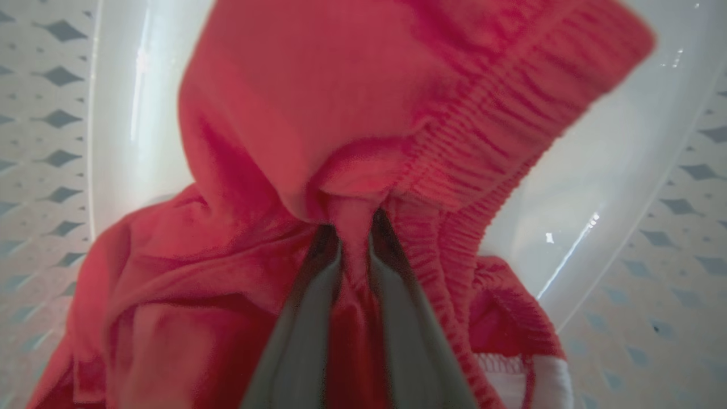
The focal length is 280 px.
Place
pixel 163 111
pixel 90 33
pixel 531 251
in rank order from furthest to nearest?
pixel 531 251, pixel 163 111, pixel 90 33

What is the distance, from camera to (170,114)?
103 mm

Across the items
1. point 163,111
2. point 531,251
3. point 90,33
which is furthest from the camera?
point 531,251

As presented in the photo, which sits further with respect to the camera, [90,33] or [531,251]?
[531,251]

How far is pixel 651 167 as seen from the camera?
0.091 meters

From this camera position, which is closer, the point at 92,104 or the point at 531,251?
the point at 92,104

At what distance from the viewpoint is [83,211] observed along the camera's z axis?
0.333ft

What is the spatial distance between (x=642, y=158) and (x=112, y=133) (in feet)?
0.622

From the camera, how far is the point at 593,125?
0.337 ft

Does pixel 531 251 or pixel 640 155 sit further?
pixel 531 251

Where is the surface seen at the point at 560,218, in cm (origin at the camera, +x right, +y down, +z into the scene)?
(8.3, 1.0, 11.5)

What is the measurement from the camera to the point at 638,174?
3.72 inches

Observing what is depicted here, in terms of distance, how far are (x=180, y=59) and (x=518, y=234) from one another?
152 millimetres

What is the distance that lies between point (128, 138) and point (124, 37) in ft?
0.116

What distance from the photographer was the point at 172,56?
0.095 metres

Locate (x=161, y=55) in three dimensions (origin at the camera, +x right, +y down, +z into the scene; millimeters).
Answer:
(-71, -49, 94)

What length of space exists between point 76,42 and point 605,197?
18.9cm

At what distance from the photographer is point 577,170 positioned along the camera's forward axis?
10.8 cm

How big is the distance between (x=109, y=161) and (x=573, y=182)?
0.593 ft

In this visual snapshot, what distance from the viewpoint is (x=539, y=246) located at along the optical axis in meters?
0.123

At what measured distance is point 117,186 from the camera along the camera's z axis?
0.351ft

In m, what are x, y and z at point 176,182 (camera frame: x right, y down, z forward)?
(-0.078, -0.006, 0.115)
